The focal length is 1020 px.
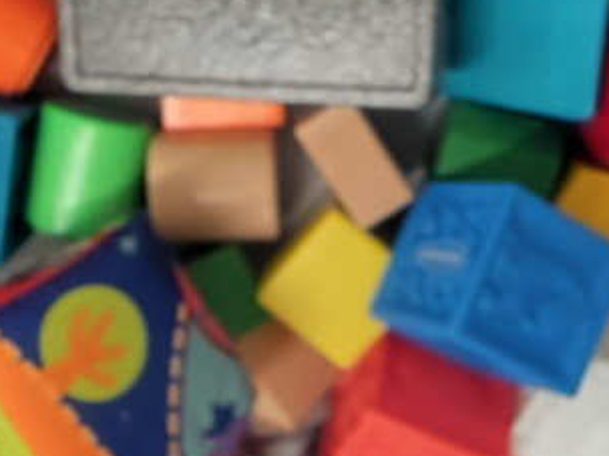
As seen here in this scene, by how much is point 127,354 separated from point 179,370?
0.018 metres

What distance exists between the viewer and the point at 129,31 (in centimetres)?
33.9

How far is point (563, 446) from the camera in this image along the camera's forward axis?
1.222 feet

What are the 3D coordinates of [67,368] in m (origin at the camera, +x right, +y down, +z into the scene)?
(-0.068, 0.040, 0.298)

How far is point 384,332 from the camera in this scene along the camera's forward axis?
38.1 centimetres

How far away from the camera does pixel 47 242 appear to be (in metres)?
0.385

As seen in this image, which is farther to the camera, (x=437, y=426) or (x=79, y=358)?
(x=437, y=426)

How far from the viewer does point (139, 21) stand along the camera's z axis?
0.337m

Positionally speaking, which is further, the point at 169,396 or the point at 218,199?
the point at 218,199

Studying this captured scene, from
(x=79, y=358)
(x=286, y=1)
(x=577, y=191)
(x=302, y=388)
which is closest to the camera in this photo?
(x=79, y=358)

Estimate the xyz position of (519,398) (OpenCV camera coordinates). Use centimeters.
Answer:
(7.9, 6.2, 37.8)

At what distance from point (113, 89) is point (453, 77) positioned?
119 mm

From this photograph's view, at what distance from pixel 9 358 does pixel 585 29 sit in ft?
0.658

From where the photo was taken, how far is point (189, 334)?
321 millimetres

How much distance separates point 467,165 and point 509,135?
0.060 feet

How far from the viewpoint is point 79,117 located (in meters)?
0.358

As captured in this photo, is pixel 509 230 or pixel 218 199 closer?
pixel 509 230

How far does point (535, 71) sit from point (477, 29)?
2.7 centimetres

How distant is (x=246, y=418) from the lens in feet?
1.112

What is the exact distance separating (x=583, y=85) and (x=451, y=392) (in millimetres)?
122

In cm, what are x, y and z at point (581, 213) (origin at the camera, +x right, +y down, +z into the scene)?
(9.8, -0.5, 35.9)

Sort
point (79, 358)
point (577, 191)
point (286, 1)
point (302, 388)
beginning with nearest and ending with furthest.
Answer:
1. point (79, 358)
2. point (286, 1)
3. point (577, 191)
4. point (302, 388)

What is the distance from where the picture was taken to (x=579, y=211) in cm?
35.9
